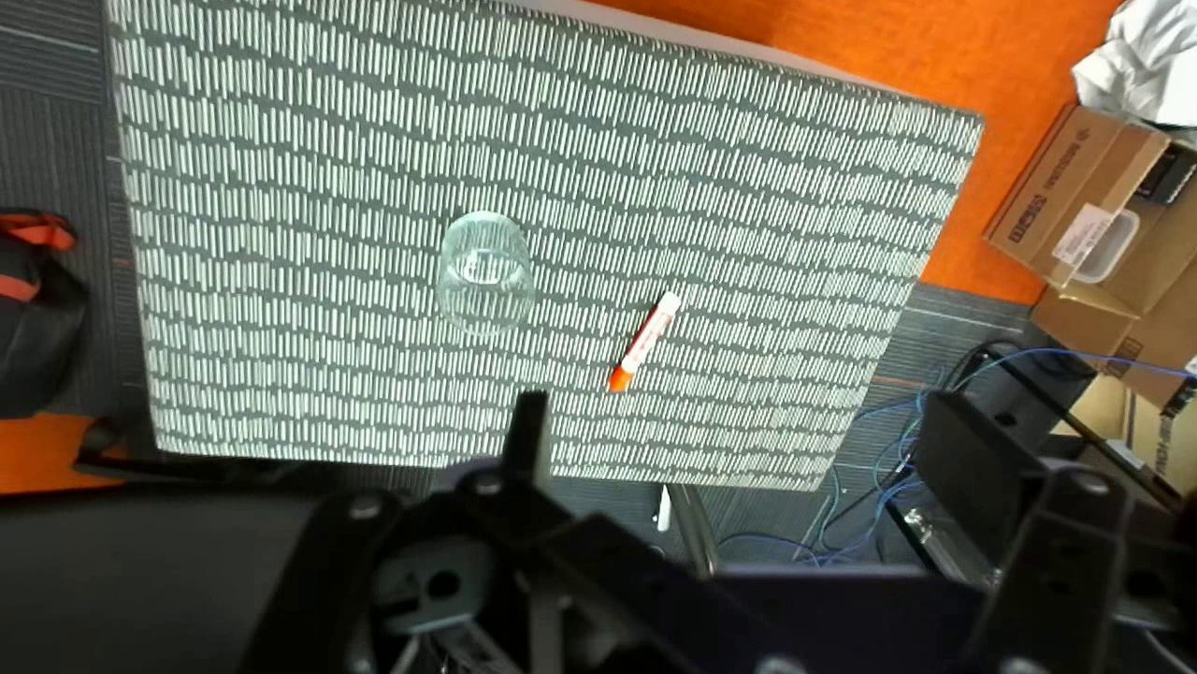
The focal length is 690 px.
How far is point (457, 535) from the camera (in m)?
0.111
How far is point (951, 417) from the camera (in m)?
0.146
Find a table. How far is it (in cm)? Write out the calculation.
Location: (281, 374)
Endpoints: (130, 214), (925, 263)
Size in pixels = √((925 - 130)² + (263 - 214)²) = 797 px
True size ≈ 73.7 cm
Distance = focal length × true size / size in pixels = 690 × 73.7 / 797 = 63.8 cm
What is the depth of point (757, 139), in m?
0.613
